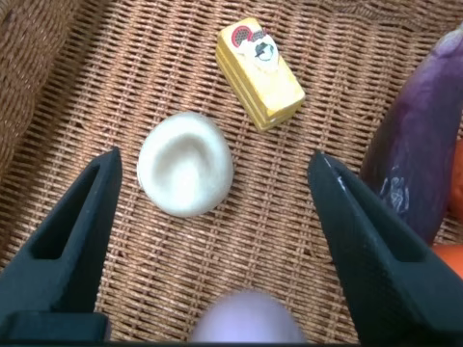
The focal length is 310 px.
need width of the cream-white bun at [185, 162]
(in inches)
Just about 2.3 in.
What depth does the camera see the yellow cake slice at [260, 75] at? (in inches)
Looks like 7.3 in.
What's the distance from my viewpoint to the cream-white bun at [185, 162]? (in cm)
Maybe 18.4 cm.
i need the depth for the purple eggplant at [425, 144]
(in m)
The purple eggplant at [425, 144] sits about 0.173 m away.
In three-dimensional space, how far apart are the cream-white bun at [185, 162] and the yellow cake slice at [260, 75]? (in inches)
It's about 2.7 in.
